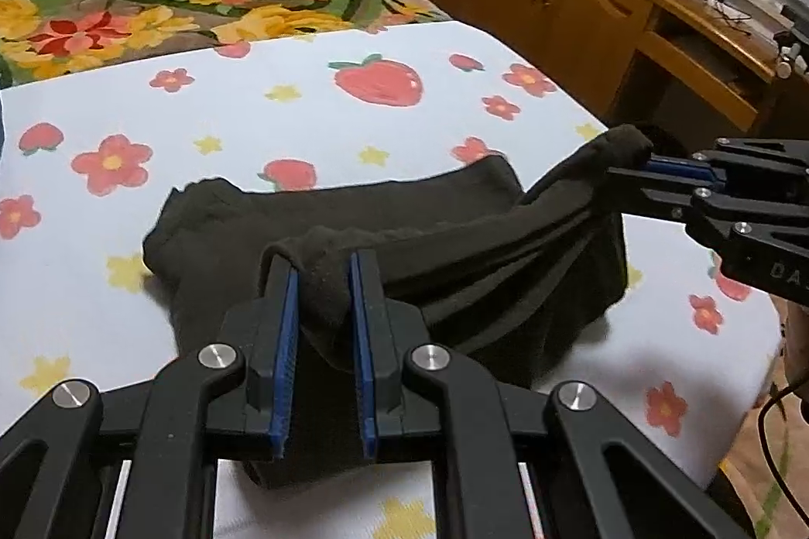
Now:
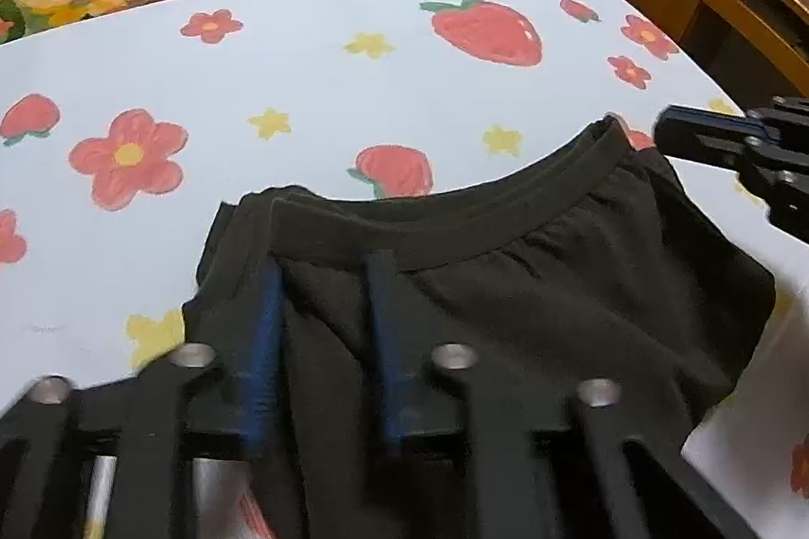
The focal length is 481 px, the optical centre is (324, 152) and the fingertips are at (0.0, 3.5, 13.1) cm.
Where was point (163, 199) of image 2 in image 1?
[135, 189]
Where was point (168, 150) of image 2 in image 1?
[139, 160]
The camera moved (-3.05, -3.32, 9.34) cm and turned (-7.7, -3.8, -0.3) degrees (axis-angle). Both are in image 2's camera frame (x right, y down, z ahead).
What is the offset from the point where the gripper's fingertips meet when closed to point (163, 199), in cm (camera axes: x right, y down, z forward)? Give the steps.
Same point in image 1: (135, 189)
Lens distortion: small
With the camera's turn undone = (135, 189) rotated by (7.7, 3.8, 0.3) degrees = (171, 123)
Disparity in y = 123 − 199 = -76 px
Pixels from centre = 123 − 152 = -29 px
Depth = (focal length × move down − pixels from centre × move ahead) ÷ disparity = (481 × (-3.32) − (-29) × 9.34) ÷ (-76) = (-1596.92 − (-270.86)) ÷ (-76) = -1326.06 ÷ (-76) = 17.4 cm
Right of the camera ≈ -6.1 cm
Down from the camera ≈ 1.8 cm
From the fingertips = (right, down, depth) − fingertips = (-6.1, 1.8, 17.4) − (0.0, 3.5, 13.1) = (-6.1, -1.7, 4.3) cm
Between the fingers? no
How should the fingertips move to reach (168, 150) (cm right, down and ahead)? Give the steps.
Same point in image 1: (139, 160)
Lens distortion: small
With the camera's turn undone = (139, 160) rotated by (7.7, 3.8, 0.3) degrees = (174, 95)
Disparity in y = 95 − 150 = -55 px
Pixels from centre = 95 − 152 = -57 px
Depth = (focal length × move down − pixels from centre × move ahead) ÷ disparity = (481 × (-3.32) − (-57) × 9.34) ÷ (-55) = (-1596.92 − (-532.38)) ÷ (-55) = -1064.54 ÷ (-55) = 19.4 cm
Right of the camera ≈ -6.6 cm
Down from the camera ≈ -0.1 cm
From the fingertips = (right, down, depth) − fingertips = (-6.6, -0.1, 19.4) − (0.0, 3.5, 13.1) = (-6.6, -3.6, 6.3) cm
Between the fingers? no
